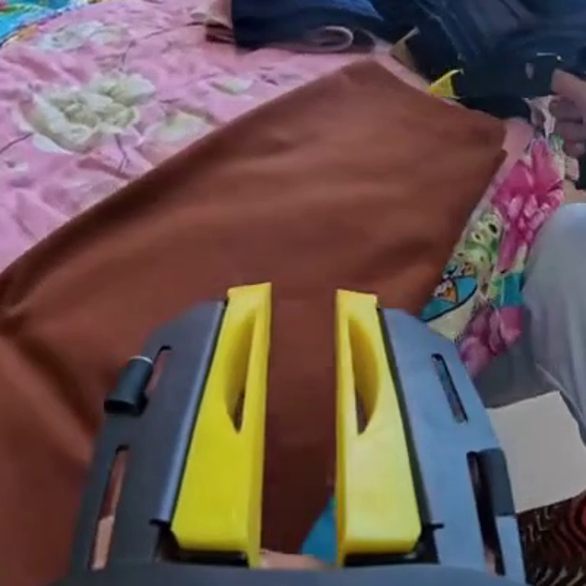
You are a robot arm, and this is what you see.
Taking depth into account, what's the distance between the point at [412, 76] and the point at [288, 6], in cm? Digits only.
22.4
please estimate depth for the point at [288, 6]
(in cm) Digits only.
55.0
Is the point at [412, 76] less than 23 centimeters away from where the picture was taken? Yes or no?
No.
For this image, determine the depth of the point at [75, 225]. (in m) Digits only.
0.315
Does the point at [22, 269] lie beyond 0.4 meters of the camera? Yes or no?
No.
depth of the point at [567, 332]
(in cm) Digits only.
35.1
